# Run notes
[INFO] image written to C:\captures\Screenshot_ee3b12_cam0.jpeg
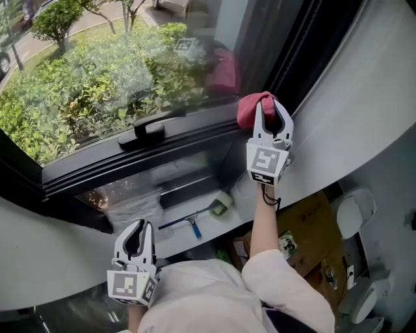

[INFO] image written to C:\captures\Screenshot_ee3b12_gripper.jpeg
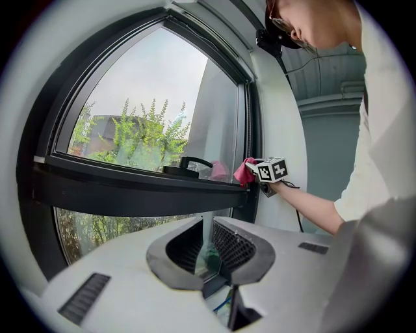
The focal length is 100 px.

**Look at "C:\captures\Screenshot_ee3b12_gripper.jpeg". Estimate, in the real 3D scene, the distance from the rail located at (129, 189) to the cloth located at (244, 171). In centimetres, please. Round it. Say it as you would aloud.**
forty-four centimetres

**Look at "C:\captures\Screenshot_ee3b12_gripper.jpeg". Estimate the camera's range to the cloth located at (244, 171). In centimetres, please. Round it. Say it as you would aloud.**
forty-five centimetres

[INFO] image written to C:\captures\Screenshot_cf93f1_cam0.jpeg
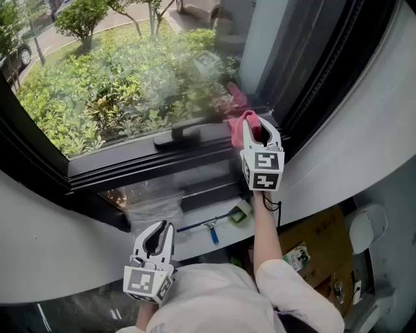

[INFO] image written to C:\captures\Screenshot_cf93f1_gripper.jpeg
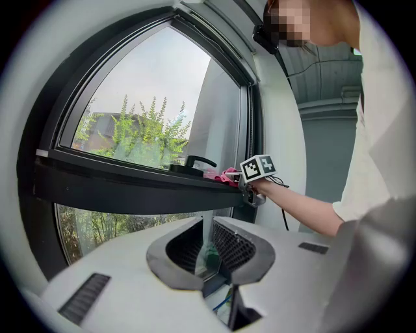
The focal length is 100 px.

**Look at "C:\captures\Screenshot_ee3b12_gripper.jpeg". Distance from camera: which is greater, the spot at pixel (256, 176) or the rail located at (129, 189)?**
the spot at pixel (256, 176)

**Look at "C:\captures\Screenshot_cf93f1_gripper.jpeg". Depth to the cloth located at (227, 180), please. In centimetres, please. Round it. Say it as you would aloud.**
thirty-nine centimetres

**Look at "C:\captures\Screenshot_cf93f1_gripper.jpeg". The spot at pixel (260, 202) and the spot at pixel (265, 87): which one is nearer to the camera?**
the spot at pixel (260, 202)

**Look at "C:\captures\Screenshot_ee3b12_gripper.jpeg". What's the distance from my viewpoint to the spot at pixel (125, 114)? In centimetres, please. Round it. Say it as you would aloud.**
twenty-four centimetres

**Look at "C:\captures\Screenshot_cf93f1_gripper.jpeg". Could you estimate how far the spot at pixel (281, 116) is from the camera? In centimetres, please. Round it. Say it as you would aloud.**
forty-six centimetres

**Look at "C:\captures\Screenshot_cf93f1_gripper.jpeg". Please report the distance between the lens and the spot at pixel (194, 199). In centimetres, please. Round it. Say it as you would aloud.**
twenty-six centimetres

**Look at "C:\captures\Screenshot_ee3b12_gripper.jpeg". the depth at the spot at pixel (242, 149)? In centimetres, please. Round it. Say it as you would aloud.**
fifty-one centimetres

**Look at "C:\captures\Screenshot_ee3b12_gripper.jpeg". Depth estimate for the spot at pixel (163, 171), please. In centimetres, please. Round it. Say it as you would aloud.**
twenty-five centimetres

